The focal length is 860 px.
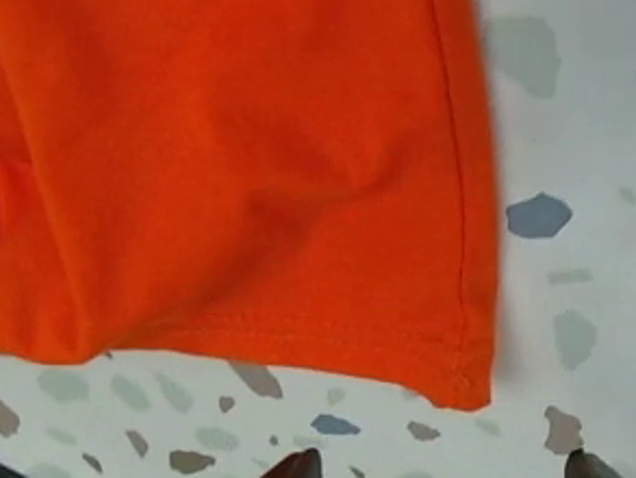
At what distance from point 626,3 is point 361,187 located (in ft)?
0.23

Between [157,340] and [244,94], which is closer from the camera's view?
[244,94]

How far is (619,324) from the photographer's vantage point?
0.21 metres

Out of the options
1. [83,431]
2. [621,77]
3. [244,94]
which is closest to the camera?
[621,77]

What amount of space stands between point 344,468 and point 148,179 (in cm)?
12.0

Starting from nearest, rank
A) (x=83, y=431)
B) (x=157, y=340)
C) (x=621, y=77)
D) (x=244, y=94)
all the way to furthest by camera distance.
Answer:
(x=621, y=77) < (x=244, y=94) < (x=157, y=340) < (x=83, y=431)

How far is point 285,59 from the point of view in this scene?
7.72 inches

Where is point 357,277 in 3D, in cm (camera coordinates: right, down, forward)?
(1.0, 1.0, 22.5)

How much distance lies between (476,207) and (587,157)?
0.03 metres

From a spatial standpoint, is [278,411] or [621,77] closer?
[621,77]

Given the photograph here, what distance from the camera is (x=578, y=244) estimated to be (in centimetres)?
20.1

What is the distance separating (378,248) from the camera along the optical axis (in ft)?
0.71

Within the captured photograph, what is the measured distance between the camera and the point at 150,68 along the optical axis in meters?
0.21

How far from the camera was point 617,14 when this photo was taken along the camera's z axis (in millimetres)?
170

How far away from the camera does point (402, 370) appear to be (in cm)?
23.4

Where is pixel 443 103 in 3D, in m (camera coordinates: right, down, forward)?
(0.027, -0.029, 0.187)

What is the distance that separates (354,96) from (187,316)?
8.6 centimetres

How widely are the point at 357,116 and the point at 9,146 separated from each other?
93mm

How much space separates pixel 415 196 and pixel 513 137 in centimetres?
2.7

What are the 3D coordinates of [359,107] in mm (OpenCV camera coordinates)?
(10, -29, 196)

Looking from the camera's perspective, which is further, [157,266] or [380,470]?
[380,470]

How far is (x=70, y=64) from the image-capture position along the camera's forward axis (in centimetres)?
20.8

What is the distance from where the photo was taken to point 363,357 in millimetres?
239
